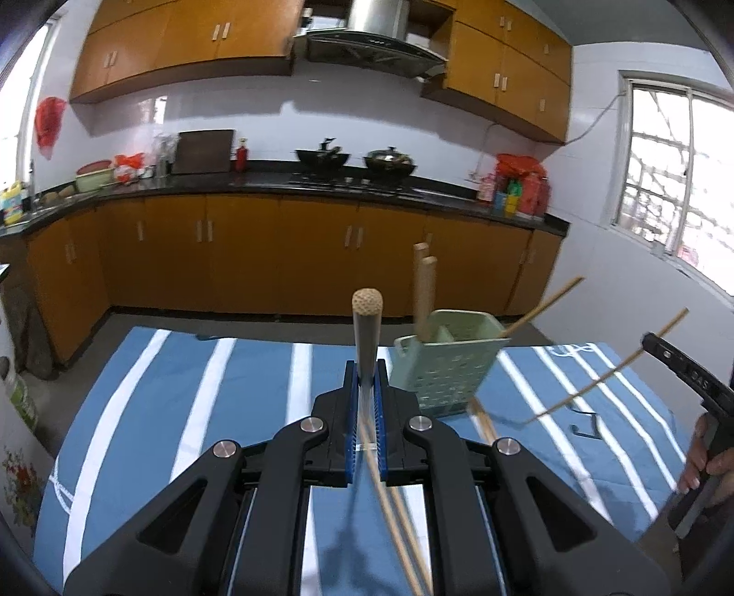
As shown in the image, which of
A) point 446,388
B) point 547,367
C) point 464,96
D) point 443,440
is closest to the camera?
point 443,440

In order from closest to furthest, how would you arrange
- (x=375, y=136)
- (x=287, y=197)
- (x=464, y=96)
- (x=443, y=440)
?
(x=443, y=440)
(x=287, y=197)
(x=464, y=96)
(x=375, y=136)

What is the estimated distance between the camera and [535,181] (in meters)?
1.64

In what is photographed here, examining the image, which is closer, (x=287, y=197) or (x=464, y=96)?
(x=287, y=197)

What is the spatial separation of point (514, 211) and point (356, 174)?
1.19 meters

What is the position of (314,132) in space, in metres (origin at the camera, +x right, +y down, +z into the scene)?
(-0.329, -1.062, 1.583)

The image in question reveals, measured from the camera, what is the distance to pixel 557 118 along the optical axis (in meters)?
1.43

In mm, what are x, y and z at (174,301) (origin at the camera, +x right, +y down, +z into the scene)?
(-1090, 20, 1344)

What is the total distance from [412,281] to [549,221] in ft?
4.22

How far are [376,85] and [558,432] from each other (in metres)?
2.01

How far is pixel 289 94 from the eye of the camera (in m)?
1.42

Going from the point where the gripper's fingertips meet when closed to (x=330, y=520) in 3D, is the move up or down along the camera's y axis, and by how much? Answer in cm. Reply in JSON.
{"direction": "down", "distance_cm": 19.0}

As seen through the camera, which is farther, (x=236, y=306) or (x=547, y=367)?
(x=236, y=306)

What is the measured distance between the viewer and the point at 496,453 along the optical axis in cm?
6.0

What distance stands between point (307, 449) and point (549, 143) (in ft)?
8.50

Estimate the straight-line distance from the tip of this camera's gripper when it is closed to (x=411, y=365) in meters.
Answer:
0.18

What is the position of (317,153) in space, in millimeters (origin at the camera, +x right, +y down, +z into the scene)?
(-252, -743, 1316)

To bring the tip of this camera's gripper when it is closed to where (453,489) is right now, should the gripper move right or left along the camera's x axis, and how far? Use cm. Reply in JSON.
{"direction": "right", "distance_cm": 1.9}

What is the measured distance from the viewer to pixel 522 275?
176.9 centimetres

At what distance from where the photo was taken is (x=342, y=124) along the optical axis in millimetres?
1592

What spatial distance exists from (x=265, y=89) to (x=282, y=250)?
3.660ft

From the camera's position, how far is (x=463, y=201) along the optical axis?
1.76 m

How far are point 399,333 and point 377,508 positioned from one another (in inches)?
55.97

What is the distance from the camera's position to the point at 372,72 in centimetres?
144.2

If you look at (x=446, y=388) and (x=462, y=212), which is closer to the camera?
(x=446, y=388)

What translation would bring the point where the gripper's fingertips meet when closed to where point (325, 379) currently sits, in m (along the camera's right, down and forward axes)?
(-0.060, 0.086, 0.274)

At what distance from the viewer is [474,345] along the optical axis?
0.992ft
